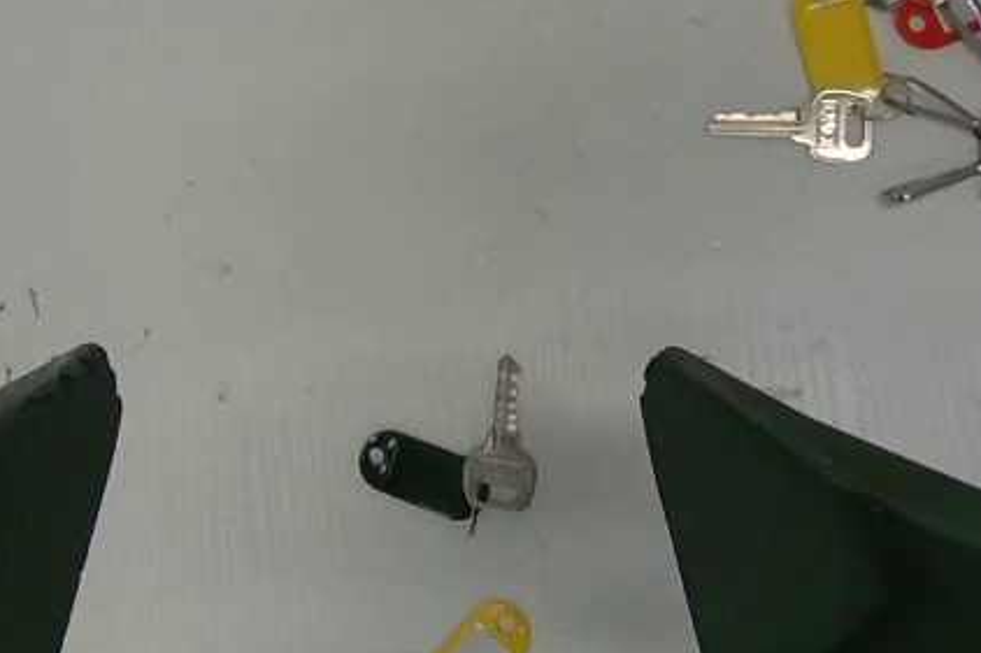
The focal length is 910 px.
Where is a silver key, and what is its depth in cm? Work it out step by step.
Pixel: (833, 124)
Endpoints: (707, 126), (872, 126)
Size in pixels = 872 − 707 = 165 px
Real size ≈ 5.2 cm
Distance from the camera = focal length × real size ÷ size in pixels = 910 × 5.2 ÷ 165 = 28.7 cm
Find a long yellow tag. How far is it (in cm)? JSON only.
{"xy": [833, 29], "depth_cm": 30.4}
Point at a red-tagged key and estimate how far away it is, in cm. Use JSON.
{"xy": [926, 31], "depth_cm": 29.8}
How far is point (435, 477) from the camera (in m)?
0.32
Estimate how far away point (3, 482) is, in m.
0.10
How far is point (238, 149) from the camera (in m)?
0.36
